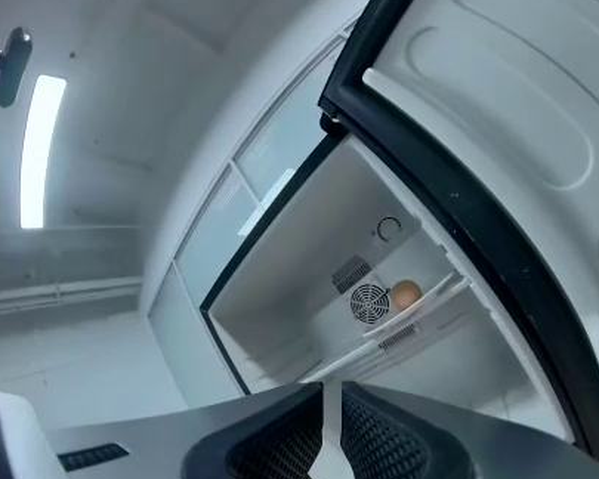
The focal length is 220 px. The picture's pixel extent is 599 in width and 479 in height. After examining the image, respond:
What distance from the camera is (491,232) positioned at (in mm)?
112

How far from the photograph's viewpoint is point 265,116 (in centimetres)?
144.3

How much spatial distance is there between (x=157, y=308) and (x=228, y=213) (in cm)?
165.1

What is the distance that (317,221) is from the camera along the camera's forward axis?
1.114 ft

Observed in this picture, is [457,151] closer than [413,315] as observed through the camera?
Yes

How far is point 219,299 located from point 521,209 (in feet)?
1.342

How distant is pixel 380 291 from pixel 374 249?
0.085 metres

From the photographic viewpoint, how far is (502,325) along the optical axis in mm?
151

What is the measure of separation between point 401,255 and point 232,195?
1389mm

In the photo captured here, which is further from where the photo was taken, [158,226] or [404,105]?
[158,226]

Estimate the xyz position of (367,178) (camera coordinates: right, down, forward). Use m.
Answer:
(0.091, -0.086, 0.298)

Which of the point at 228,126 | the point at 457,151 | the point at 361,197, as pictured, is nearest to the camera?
the point at 457,151

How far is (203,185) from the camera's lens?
5.866ft

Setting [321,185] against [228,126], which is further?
[228,126]

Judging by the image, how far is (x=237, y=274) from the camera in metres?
0.346

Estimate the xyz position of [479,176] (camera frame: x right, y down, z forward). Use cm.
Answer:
(10.9, -4.3, 11.3)

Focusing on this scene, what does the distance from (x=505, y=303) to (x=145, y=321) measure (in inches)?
131.02

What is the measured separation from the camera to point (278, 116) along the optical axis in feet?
4.537

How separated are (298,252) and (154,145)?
2700 mm

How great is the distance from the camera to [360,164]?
10.43 inches

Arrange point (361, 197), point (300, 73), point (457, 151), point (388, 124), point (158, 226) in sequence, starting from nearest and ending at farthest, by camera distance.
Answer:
point (457, 151), point (388, 124), point (361, 197), point (300, 73), point (158, 226)

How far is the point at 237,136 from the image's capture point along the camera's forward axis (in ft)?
5.216

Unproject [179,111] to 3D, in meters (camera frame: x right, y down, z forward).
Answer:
(-1.234, -1.325, 2.109)
